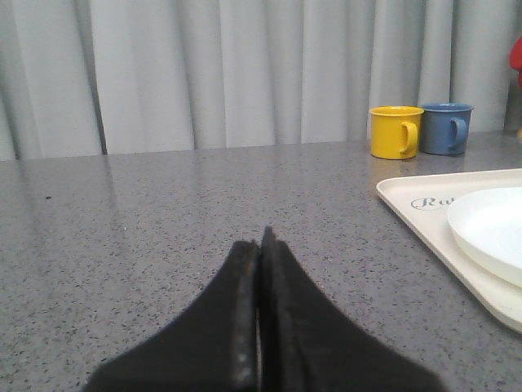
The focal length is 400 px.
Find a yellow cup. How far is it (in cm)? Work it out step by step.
Position in the image: (395, 124)
Endpoints: (371, 132), (418, 132)
Apparent span = 418 - 371 = 47 px
Actual span ≈ 7.1 cm
Distance = focal length * actual span / apparent span = 400 * 7.1 / 47 = 60.4 cm
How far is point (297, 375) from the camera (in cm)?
6.4
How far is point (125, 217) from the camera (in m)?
0.438
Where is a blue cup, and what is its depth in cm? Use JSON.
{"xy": [444, 122], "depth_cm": 58.3}
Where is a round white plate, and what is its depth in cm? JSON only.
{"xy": [484, 218], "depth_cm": 36.6}
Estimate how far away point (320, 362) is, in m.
0.061
